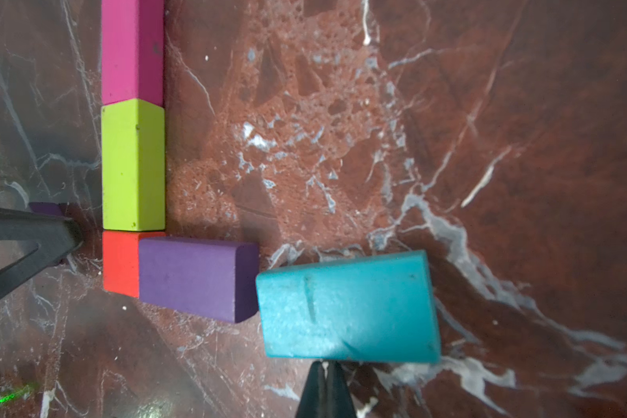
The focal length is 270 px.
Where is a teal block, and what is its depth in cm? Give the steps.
Location: (344, 309)
Edges: (262, 326), (434, 305)
Span in the image = √((434 − 262)² + (326 − 305)²) = 173 px
True span ≈ 6.0 cm
Distance from the camera = focal length × true span ÷ span in the image = 270 × 6.0 ÷ 173 = 9.4 cm
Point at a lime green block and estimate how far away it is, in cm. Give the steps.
Location: (131, 118)
Edges: (102, 164), (164, 164)
Span in the image = 164 − 102 = 62 px
True span ≈ 3.2 cm
Distance from the camera = focal length × true span ÷ span in the image = 270 × 3.2 ÷ 62 = 13.9 cm
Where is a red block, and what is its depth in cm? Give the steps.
Location: (120, 242)
Edges: (132, 296), (134, 232)
Span in the image = √((134 − 132)² + (296 − 232)²) = 64 px
True span ≈ 3.0 cm
Distance from the camera = focal length × true span ÷ span in the image = 270 × 3.0 ÷ 64 = 12.7 cm
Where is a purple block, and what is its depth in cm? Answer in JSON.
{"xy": [196, 275], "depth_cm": 11.2}
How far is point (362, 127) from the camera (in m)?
0.097
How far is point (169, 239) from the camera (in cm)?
12.3
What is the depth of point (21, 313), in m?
0.216
